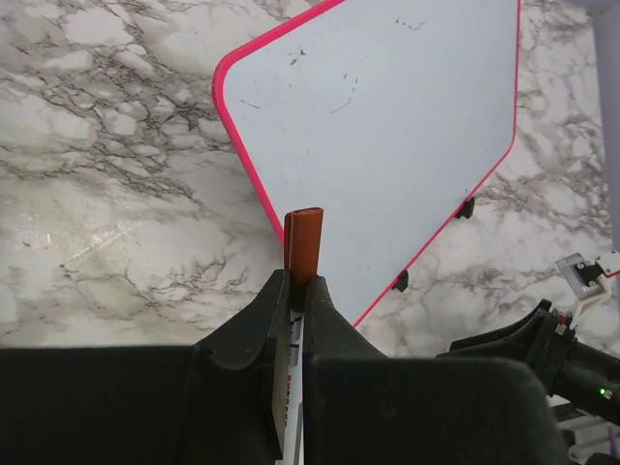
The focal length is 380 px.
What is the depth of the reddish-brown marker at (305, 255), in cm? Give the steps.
Real size ≈ 1.3 cm
Edge pixels: (284, 253), (317, 257)
Apparent size = √((317 − 284)² + (257 − 253)²) = 33 px
Depth = focal length × real size / apparent size = 380 × 1.3 / 33 = 15.0 cm
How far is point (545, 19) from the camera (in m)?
0.675
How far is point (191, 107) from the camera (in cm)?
40.1
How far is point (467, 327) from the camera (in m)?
0.529
